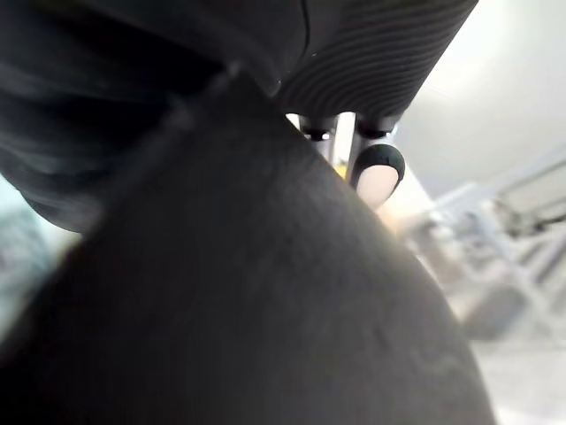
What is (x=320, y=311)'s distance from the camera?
6.8cm

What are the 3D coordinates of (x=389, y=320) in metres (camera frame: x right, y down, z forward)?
(0.033, 0.028, 0.079)

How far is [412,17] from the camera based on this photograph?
0.063 metres

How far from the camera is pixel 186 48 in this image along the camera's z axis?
65mm

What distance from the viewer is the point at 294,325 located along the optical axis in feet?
0.207

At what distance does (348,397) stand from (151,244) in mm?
57

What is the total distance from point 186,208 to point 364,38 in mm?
56

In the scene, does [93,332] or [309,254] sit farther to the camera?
[309,254]

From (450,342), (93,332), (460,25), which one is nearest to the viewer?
(93,332)

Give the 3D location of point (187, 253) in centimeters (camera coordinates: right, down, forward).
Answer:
(-2.2, 0.7, 6.7)

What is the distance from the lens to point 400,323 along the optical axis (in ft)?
0.262

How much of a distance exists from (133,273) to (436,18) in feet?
0.284

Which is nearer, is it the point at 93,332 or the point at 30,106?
the point at 93,332

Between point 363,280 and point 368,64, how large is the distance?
0.059 m

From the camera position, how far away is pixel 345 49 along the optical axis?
64 mm

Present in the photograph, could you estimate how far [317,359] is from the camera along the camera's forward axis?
64 millimetres

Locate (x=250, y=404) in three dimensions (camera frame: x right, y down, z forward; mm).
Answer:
(-5, 37, 55)

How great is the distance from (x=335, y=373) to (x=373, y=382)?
0.011 meters

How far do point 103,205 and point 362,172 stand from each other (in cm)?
10.4

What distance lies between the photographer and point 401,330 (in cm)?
7.9

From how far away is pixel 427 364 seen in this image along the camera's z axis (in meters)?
0.077

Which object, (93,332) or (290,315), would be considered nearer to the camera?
(93,332)

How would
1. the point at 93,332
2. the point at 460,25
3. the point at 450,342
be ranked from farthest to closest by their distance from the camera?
1. the point at 450,342
2. the point at 460,25
3. the point at 93,332
